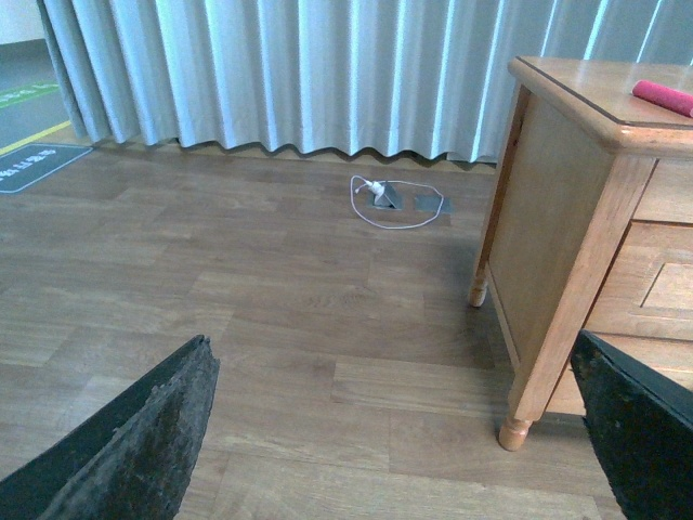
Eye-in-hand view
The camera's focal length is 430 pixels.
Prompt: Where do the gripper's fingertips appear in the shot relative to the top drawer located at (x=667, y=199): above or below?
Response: Below.

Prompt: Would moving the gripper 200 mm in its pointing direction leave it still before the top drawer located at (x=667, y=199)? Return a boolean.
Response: True

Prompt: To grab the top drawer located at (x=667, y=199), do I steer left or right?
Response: Right.

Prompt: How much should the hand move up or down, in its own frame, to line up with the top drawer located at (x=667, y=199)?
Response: Down: 85 mm.

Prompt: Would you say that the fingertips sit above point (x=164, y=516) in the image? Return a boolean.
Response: True.

